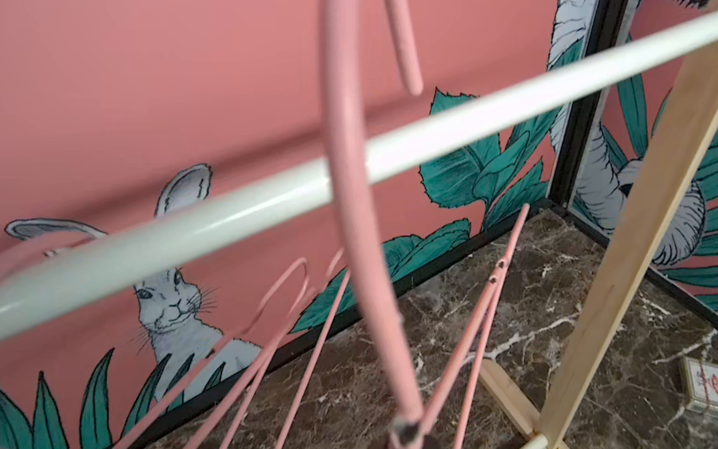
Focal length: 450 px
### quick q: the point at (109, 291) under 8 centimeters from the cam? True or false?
false

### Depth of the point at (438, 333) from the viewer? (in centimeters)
About 61.4 centimeters.

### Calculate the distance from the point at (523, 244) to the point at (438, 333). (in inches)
roughly 8.7 inches

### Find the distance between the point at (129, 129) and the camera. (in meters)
About 0.402 meters.

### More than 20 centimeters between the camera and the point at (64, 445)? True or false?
true

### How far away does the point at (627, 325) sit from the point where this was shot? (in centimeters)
It's roughly 59.9 centimeters from the lens.

